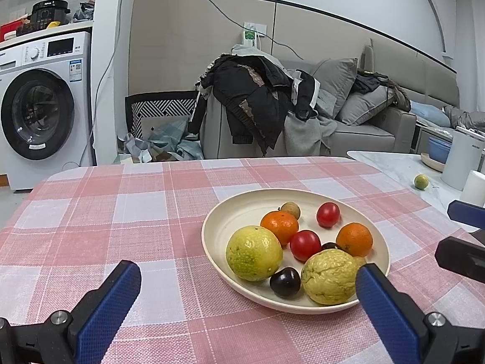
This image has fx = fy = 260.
Prompt: Of the two, the small red tomato at (x=304, y=244) and the washing machine, which one is farther back?
Response: washing machine

Prompt: For this photo, is the cream plate at (x=243, y=210) or the yellow-green fruit at (x=253, y=247) closer to the camera?
Response: yellow-green fruit

Prompt: teleop here, will the yellow-green fruit at (x=253, y=247) fit between the pads at 76mm open?
Response: Yes

